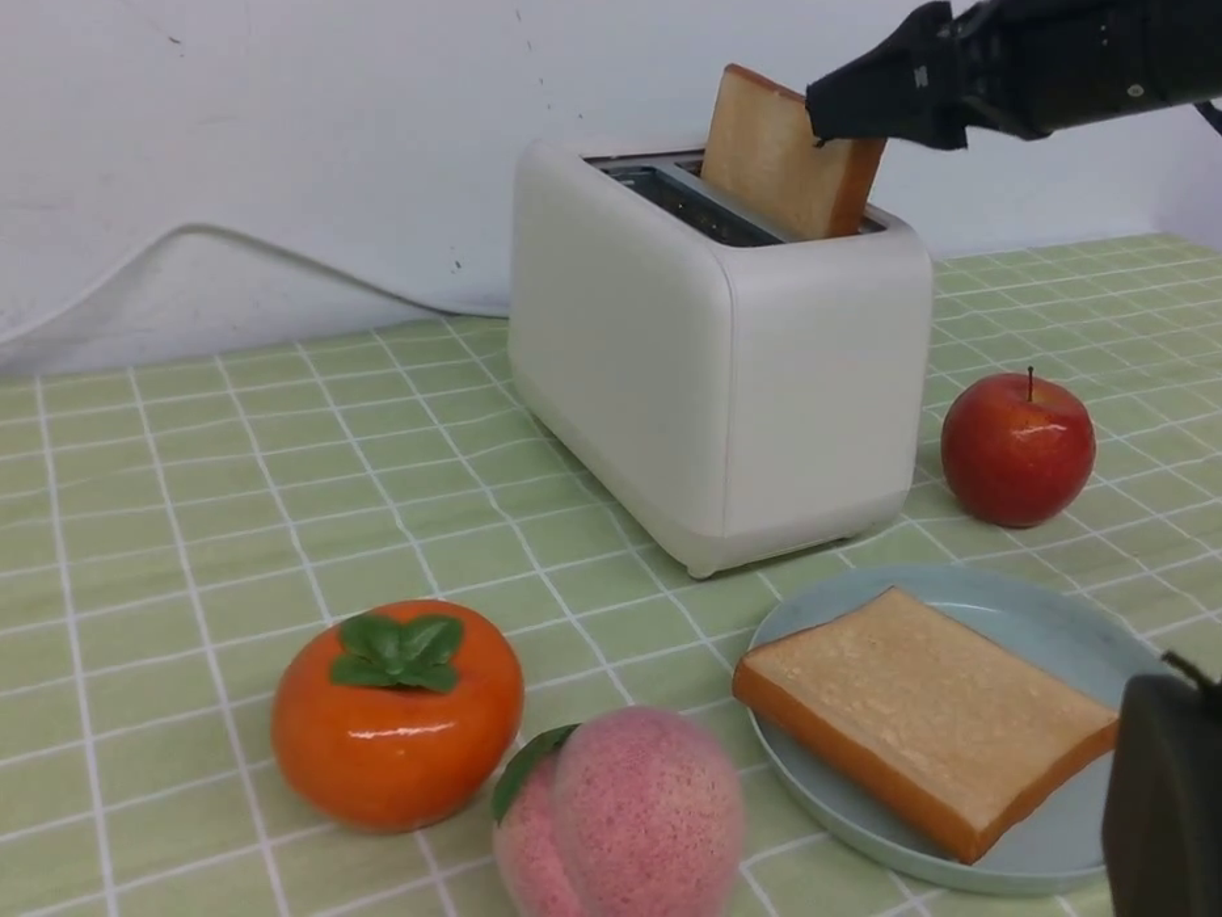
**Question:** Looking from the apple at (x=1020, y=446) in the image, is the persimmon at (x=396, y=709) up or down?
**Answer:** down

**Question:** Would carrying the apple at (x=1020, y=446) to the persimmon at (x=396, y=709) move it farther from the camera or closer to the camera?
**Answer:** closer

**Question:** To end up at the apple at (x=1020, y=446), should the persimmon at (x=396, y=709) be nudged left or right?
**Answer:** right

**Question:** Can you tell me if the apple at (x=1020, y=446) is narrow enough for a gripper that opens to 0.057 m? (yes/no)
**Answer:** no

